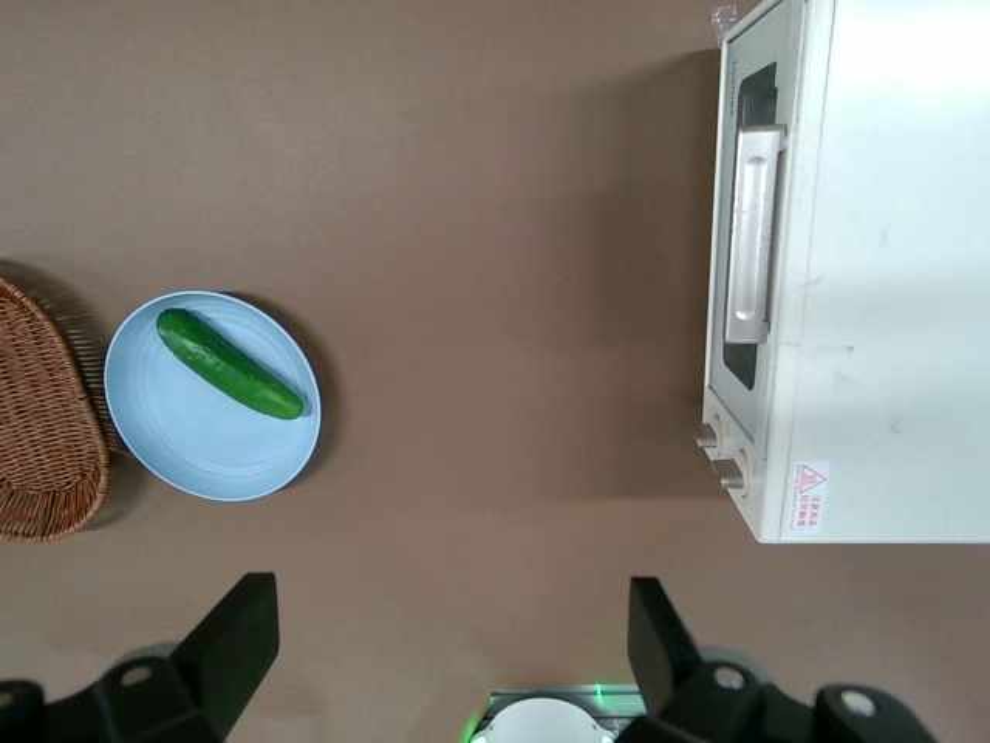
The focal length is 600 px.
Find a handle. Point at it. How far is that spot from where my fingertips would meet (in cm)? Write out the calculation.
Where the fingertips would meet: pixel (464, 577), depth ≈ 15.5 cm
Handle: pixel (761, 143), depth ≈ 35.5 cm
Forward = object depth - fingertip depth = 35.5 - 15.5 = 20.0 cm
Right of the fingertips ≈ 16.6 cm
Down from the fingertips ≈ -19.1 cm
Distance = √(forward² + right² + down²) = √(20.0² + 16.6² + (-19.1)²) = 32.3 cm
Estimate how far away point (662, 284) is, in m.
0.57
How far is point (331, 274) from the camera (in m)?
0.58
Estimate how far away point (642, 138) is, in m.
0.53
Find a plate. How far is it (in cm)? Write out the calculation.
Pixel: (208, 445)
Edges: (122, 323), (302, 467)
Apparent size = √((302 - 122)² + (467 - 323)²) = 231 px
Actual size ≈ 22.7 cm
Depth = focal length · actual size / apparent size = 600 · 22.7 / 231 = 59.0 cm
